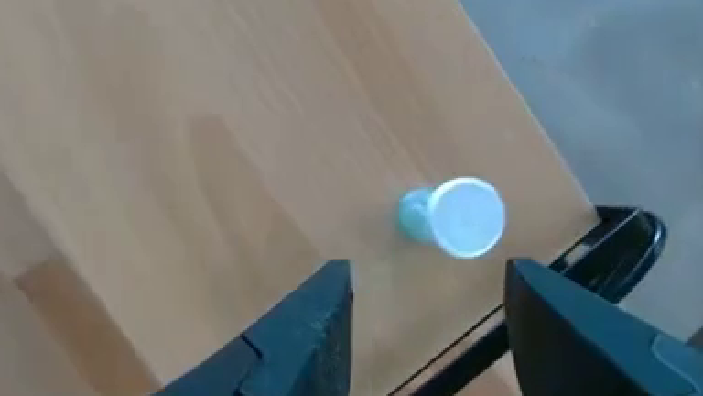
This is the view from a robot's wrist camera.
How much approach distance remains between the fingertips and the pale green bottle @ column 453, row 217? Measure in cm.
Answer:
8.5 cm
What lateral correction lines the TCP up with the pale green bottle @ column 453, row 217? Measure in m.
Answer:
0.012 m to the right
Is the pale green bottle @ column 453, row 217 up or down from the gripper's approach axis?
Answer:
down
